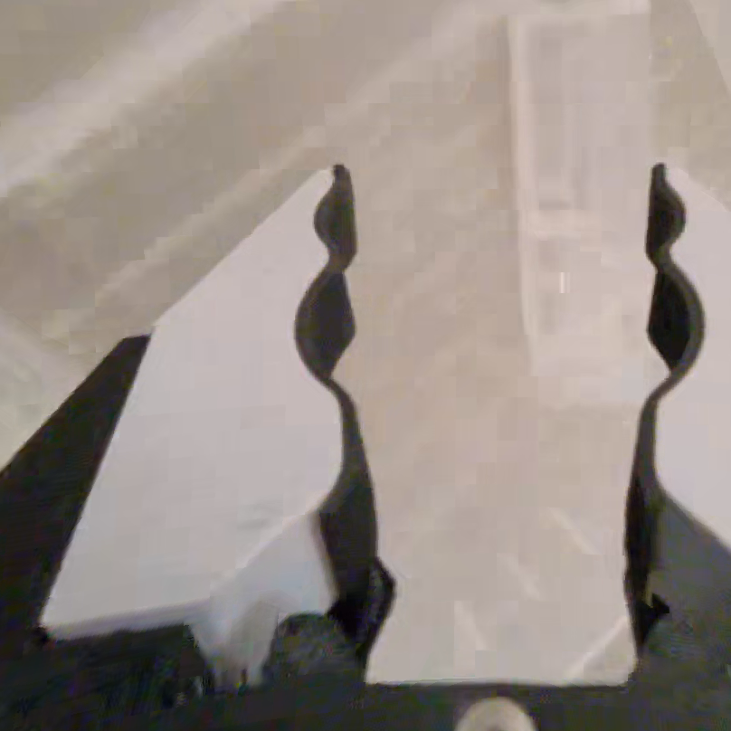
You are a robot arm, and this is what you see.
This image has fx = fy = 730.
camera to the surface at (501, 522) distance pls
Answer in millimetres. 278 mm, roughly.
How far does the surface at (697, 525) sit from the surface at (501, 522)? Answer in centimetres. Estimated: 21.7 cm.
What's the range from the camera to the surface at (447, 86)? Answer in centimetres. The camera is 25.2 cm from the surface at (447, 86).
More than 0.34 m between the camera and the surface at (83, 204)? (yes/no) no
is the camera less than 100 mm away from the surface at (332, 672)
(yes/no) yes
